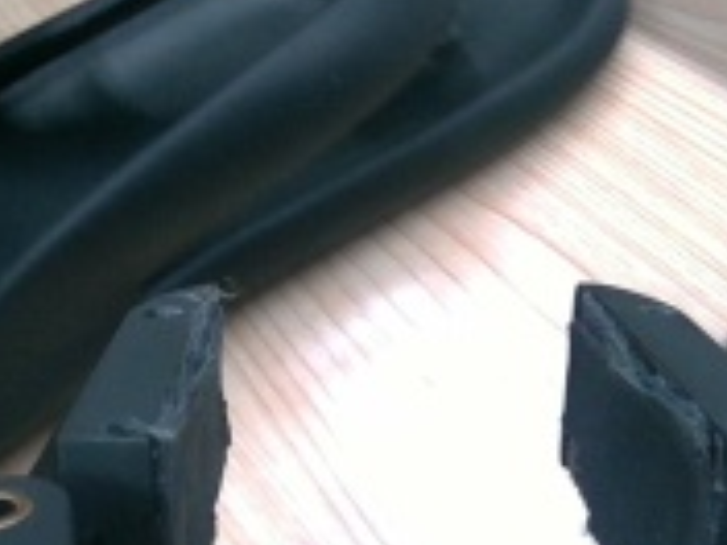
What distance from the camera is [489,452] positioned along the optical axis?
19.1 centimetres

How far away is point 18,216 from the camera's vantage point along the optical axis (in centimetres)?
21.9

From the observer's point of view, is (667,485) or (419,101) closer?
(667,485)

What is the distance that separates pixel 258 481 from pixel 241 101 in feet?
0.27

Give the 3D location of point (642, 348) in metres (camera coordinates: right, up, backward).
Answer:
(0.027, -0.007, -0.088)

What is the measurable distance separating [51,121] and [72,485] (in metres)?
0.18

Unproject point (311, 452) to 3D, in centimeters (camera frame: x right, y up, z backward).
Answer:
(-1.2, -4.0, -19.7)

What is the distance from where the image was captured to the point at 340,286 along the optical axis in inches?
8.78

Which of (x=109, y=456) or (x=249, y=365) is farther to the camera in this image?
(x=249, y=365)

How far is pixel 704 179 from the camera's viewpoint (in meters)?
0.23

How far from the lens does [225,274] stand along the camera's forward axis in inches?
8.22

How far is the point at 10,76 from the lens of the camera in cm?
23.5

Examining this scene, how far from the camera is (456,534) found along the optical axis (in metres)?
0.18

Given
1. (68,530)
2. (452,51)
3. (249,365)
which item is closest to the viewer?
(68,530)

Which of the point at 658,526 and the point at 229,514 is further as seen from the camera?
the point at 229,514

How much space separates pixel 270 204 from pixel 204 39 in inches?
1.82

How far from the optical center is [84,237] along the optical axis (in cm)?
18.6

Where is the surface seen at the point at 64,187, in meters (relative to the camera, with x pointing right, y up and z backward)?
(-0.074, 0.021, -0.221)

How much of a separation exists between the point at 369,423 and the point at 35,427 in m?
0.08

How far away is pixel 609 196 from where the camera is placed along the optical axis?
226mm

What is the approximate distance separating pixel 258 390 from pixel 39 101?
100mm

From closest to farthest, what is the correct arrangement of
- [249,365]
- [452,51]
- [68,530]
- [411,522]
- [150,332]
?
[68,530] → [150,332] → [411,522] → [249,365] → [452,51]
